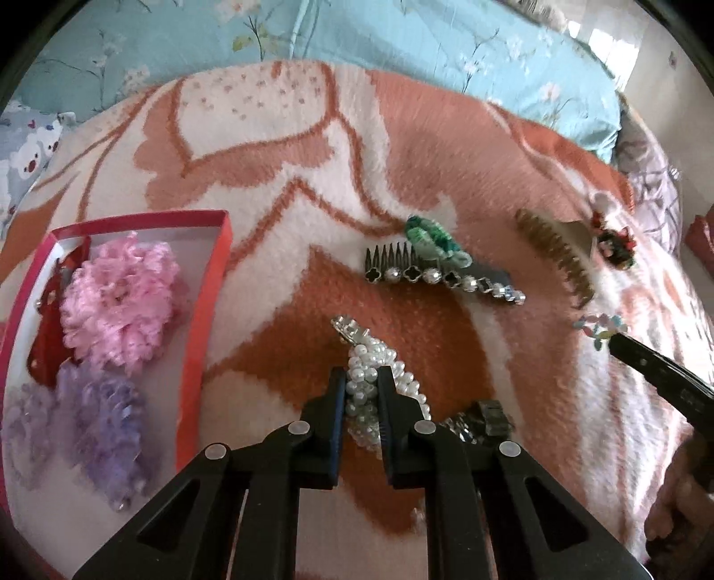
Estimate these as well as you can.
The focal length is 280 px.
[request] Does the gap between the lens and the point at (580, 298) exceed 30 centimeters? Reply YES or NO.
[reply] NO
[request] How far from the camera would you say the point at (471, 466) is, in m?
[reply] 0.066
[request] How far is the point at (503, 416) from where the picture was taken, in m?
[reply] 0.141
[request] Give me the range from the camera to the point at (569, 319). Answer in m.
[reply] 0.193
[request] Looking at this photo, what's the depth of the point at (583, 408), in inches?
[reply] 5.8
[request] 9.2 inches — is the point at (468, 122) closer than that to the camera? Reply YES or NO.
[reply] NO
